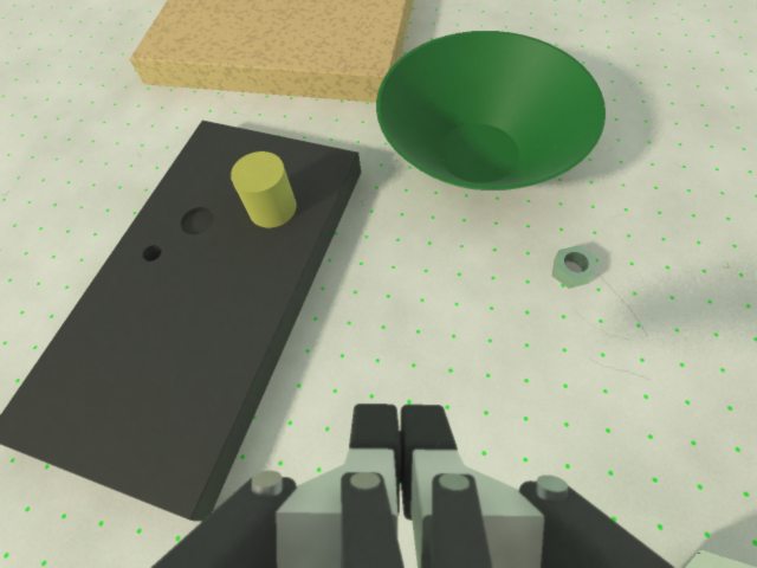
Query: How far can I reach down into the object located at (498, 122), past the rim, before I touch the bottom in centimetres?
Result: 3.3 centimetres.
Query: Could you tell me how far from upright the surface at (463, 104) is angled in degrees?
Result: 45°.
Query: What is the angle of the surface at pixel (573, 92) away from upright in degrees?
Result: 39°.
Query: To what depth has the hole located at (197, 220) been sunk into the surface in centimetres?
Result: 0.3 centimetres.
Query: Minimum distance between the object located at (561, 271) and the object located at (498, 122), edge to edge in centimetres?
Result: 3.2 centimetres.
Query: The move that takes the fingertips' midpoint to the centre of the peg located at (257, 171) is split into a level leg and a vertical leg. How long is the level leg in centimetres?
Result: 13.1 centimetres.
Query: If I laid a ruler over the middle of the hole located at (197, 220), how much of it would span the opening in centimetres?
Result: 1.6 centimetres.
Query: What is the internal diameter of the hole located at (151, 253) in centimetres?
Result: 0.9 centimetres.
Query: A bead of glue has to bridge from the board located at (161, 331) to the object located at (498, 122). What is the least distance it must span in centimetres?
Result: 2.1 centimetres.
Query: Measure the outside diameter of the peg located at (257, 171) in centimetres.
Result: 2.3 centimetres.
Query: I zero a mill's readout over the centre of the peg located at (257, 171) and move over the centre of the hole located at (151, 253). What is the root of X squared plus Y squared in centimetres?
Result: 5.8 centimetres.
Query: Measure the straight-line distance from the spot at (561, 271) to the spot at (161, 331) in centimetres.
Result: 17.3 centimetres.
